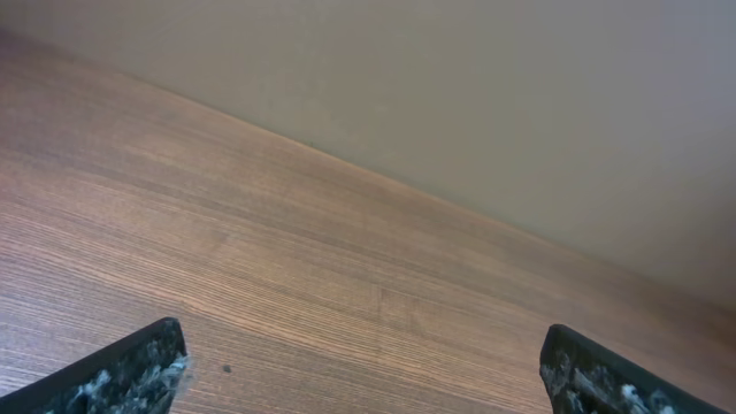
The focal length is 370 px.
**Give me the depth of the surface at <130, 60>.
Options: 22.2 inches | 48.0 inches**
22.2 inches

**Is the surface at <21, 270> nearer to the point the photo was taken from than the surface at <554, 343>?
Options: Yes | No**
No

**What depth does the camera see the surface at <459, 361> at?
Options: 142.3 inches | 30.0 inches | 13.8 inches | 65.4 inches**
13.8 inches

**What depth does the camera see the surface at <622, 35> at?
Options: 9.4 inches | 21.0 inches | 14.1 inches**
21.0 inches

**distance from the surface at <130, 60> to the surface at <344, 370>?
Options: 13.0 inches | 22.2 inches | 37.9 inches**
22.2 inches

